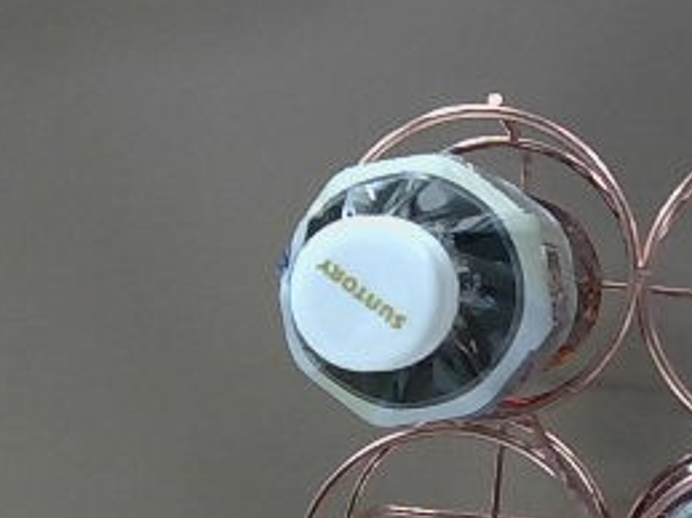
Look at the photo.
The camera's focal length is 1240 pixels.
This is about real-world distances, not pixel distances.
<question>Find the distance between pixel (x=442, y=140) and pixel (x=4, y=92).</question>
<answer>18.5 centimetres</answer>
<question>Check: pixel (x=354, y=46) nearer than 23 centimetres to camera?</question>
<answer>No</answer>
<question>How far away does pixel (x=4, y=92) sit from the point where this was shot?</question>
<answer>54.2 centimetres</answer>
